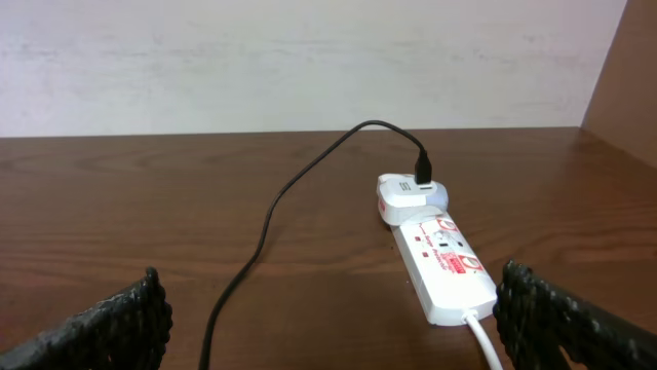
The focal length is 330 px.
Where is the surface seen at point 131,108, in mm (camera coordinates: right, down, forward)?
(-334, -130, 572)

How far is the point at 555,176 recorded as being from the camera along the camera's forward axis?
475 millimetres

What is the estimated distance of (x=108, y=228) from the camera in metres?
0.376

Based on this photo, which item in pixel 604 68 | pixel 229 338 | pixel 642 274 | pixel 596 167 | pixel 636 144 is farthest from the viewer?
pixel 604 68

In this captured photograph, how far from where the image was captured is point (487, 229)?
37.5 centimetres

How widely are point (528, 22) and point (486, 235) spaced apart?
40.1 centimetres

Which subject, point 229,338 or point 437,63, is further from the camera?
point 437,63

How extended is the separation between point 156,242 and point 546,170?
1.751 feet

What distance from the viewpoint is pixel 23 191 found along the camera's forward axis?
445mm

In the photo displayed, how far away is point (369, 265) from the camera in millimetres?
328

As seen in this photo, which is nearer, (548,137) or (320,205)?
(320,205)

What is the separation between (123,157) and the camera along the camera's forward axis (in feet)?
1.720

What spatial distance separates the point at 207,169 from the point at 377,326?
0.341m

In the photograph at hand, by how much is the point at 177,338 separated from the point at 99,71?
48.3 cm

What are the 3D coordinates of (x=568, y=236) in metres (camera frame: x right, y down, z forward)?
(0.267, 0.059, 0.362)

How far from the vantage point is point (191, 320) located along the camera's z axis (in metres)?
0.275

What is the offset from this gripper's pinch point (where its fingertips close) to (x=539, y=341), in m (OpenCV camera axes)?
(0.049, 0.001, -0.020)

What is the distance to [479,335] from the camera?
0.820 feet

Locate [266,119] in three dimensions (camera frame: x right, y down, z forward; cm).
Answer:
(-10.6, -11.5, 60.0)

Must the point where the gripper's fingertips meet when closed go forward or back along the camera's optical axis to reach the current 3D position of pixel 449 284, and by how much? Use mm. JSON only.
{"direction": "forward", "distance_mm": 179}

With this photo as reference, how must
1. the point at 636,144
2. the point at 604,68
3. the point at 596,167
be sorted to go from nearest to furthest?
the point at 596,167 → the point at 636,144 → the point at 604,68

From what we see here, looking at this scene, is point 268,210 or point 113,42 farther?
point 113,42

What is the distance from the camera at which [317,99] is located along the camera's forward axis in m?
0.587

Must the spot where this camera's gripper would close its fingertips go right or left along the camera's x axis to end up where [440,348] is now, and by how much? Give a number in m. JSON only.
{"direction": "right", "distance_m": 0.088}

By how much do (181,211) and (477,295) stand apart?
0.333m

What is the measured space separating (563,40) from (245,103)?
55.4cm

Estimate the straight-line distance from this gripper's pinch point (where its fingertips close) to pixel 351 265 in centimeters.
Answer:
23.9
